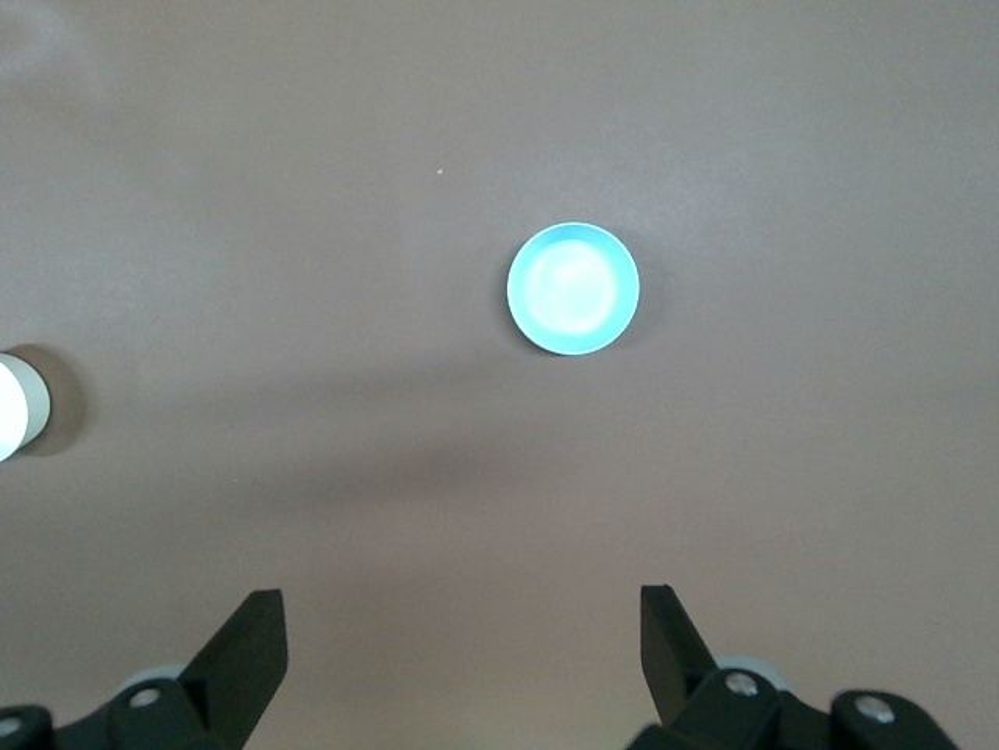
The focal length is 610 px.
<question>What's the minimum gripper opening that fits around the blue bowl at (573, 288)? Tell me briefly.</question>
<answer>The blue bowl at (573, 288) is approximately 5.0in in width.</answer>
